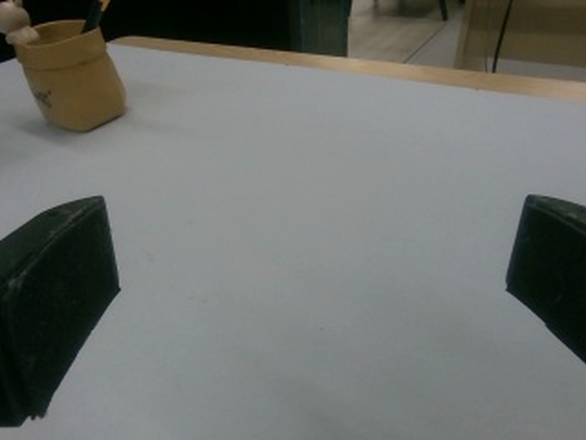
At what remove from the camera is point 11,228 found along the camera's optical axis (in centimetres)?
25.4

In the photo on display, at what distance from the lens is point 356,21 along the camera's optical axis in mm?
3208

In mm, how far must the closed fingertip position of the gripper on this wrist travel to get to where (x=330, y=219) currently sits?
128

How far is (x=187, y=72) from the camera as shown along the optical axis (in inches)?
17.97

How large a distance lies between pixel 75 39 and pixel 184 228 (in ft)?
0.65

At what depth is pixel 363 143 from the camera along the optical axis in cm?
30.4

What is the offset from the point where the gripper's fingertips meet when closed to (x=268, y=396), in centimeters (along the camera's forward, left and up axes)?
(4.6, 1.6, -6.4)

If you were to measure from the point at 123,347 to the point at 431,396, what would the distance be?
0.439 feet

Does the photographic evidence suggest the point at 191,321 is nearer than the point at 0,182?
Yes

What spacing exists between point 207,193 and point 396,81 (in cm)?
23.4

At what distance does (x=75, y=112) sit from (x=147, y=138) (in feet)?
0.23

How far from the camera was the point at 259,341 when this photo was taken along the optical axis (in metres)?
0.18

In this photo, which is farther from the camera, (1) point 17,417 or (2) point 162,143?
(2) point 162,143

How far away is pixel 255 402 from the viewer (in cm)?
15.7

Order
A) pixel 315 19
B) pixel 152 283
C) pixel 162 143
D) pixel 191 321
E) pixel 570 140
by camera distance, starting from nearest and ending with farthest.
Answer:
pixel 191 321
pixel 152 283
pixel 570 140
pixel 162 143
pixel 315 19

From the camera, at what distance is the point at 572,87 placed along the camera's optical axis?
0.40 meters

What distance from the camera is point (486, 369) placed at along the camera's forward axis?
160 mm

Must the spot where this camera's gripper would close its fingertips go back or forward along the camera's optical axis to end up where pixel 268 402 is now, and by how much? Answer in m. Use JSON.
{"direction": "forward", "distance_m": 0.044}

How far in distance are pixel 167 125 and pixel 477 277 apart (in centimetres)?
28.0

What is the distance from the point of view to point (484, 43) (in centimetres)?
138.7

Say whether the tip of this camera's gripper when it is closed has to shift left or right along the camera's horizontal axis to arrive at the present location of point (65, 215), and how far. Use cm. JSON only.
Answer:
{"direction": "left", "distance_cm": 5.1}

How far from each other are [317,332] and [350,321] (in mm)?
16

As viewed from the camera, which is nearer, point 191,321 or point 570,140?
point 191,321

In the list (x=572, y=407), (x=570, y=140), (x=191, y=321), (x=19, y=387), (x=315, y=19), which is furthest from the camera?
(x=315, y=19)

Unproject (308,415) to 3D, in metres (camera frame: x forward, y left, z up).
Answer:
(0.152, -0.006, -0.074)

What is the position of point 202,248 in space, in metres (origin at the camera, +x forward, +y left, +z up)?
(0.228, 0.052, -0.016)

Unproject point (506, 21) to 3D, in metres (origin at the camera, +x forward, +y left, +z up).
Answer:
(1.266, -0.675, 0.629)
